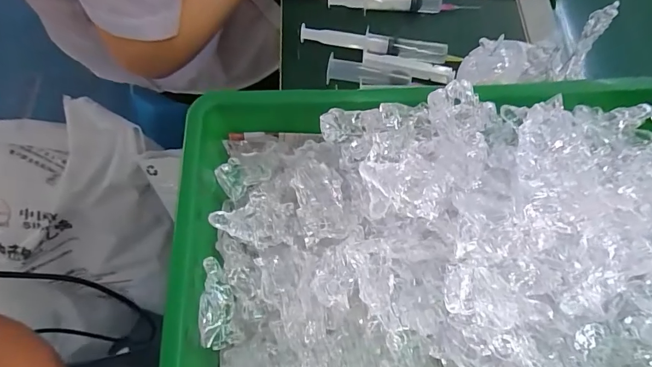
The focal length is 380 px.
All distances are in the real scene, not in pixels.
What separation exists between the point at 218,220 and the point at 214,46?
14.33 inches

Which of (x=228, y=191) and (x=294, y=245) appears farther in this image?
(x=228, y=191)

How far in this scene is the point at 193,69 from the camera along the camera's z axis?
1.987 feet

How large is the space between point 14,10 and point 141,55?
5.216ft

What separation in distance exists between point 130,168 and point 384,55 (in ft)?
1.58

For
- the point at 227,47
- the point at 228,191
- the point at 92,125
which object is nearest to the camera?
the point at 228,191

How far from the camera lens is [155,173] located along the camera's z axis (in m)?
0.65

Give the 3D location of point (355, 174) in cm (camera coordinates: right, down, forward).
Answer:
(2.5, -0.7, 31.1)

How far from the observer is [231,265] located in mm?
301

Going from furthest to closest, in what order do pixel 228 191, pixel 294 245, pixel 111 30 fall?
pixel 111 30
pixel 228 191
pixel 294 245

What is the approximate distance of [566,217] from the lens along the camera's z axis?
23.5 centimetres

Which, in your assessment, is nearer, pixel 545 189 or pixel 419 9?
pixel 545 189

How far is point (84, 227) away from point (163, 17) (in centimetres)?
55.6

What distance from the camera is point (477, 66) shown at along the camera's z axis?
1.462 ft

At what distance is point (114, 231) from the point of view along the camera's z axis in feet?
2.47

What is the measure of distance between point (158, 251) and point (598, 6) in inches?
43.66

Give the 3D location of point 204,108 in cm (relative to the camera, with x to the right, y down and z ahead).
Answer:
(-9.7, -6.0, 32.3)

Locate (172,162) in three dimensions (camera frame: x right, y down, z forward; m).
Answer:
(-0.250, -0.034, 0.652)

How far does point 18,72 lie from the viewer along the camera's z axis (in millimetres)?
1638

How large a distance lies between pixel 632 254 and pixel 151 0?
479mm

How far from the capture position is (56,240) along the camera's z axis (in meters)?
0.80

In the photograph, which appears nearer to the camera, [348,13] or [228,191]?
[228,191]

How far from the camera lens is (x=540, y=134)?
26.4cm
